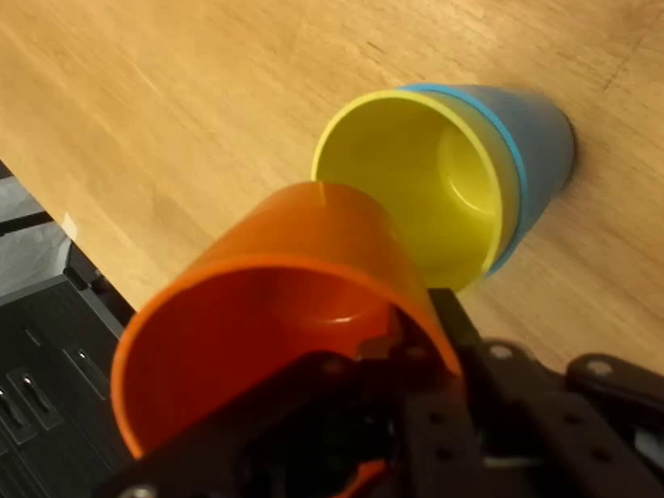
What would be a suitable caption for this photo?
A robot gripper handles an orange cup beside stacked cups on a wooden table.
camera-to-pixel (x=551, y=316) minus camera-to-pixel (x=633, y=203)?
3.9 centimetres
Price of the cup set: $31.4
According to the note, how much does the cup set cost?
The cup set costs $31.4.
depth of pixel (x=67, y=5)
46.4 centimetres
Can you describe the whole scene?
A dark gripper at the bottom of the view is at an orange cup above a light wooden surface. Next to it, a yellow cup is nested inside a blue one. Off the edge of the table, there is a dark object with slots or latches on it.
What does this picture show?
It shows plastic-looking cups in orange, yellow and blue over a wooden tabletop, with a black gripper in the foreground.
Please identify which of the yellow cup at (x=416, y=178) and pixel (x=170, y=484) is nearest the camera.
pixel (x=170, y=484)
